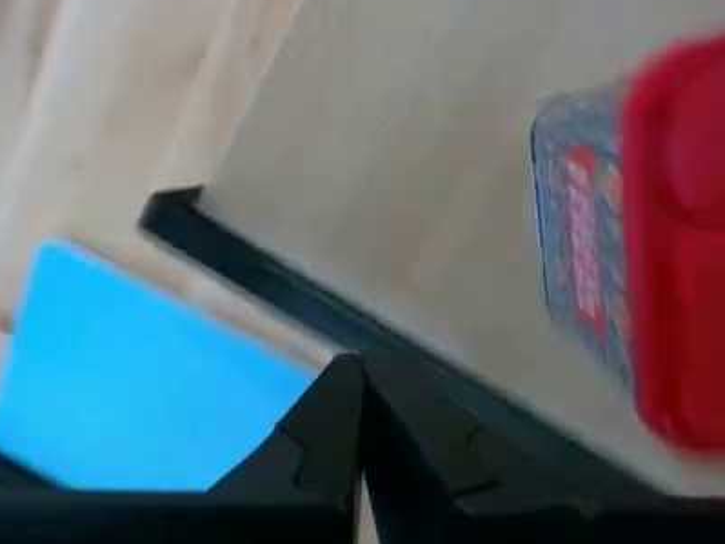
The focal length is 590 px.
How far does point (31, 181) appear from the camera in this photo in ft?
1.084

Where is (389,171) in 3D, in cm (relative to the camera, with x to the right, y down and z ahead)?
(0.7, -2.9, 17.0)

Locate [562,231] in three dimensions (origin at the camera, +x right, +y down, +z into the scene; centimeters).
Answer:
(4.6, -0.9, 14.2)

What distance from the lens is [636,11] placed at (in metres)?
0.157

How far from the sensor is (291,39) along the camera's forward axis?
0.540 feet

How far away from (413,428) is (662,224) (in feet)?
0.160

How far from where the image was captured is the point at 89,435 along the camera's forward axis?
35.1cm

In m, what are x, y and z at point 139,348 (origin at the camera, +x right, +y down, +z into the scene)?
(-0.132, 0.045, 0.336)

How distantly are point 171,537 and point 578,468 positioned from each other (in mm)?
164

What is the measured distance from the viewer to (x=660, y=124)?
0.088 metres

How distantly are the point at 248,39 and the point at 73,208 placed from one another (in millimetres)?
141

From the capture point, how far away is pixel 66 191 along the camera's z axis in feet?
1.082

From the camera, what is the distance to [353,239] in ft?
0.573

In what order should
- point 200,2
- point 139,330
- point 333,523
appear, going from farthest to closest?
point 139,330
point 200,2
point 333,523

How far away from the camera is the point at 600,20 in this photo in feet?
0.519

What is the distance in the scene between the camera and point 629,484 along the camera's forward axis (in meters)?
0.178

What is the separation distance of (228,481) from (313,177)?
122 millimetres

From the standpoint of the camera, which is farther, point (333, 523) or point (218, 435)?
point (218, 435)

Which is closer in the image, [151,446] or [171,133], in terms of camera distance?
[171,133]

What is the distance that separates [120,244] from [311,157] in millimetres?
206

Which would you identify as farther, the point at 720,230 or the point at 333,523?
the point at 720,230

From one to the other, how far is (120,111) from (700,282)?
30.7cm

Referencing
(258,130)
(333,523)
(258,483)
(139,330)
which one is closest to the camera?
(333,523)
